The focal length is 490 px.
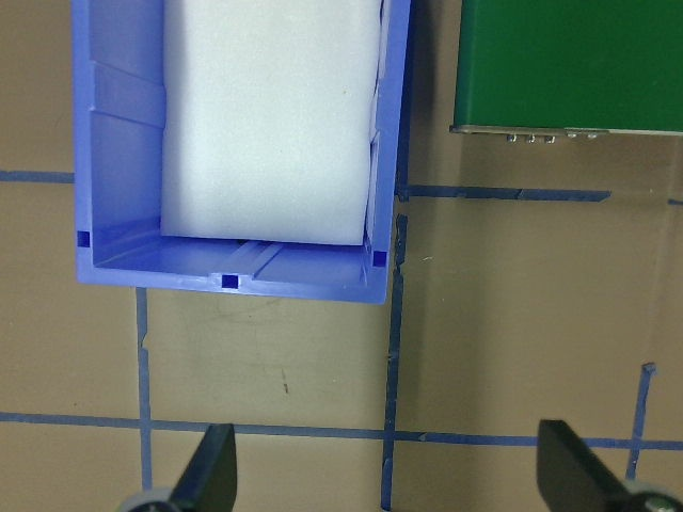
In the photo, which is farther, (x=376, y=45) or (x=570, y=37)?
(x=376, y=45)

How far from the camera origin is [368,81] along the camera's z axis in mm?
399

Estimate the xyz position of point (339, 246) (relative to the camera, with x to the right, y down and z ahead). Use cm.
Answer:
(-0.5, -0.8, 42.8)

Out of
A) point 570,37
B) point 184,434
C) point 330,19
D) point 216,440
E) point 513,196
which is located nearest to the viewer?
point 216,440

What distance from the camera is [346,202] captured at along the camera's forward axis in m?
0.415

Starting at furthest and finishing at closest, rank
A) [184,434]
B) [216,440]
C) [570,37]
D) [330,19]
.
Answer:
[184,434] > [330,19] > [570,37] > [216,440]

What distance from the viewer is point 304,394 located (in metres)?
0.482

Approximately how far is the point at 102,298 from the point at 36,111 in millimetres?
180

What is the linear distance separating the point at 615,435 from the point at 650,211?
21.7 centimetres

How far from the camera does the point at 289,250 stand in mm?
419

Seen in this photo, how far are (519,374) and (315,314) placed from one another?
0.665 feet

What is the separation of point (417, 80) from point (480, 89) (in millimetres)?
81

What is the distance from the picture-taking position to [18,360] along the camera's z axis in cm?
48.8

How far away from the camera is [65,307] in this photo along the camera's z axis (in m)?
0.477

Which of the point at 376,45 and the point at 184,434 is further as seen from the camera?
the point at 184,434

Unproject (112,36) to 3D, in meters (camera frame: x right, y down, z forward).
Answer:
(-0.155, -0.146, 0.326)

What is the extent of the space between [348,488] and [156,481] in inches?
7.76

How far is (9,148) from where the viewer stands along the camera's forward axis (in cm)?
45.2

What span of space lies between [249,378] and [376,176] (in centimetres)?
26.4

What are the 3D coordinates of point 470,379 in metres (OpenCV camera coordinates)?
(0.119, 0.118, 0.473)

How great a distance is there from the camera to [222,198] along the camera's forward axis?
1.369 feet

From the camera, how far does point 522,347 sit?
18.35 inches

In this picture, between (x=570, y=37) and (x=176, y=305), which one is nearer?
(x=570, y=37)
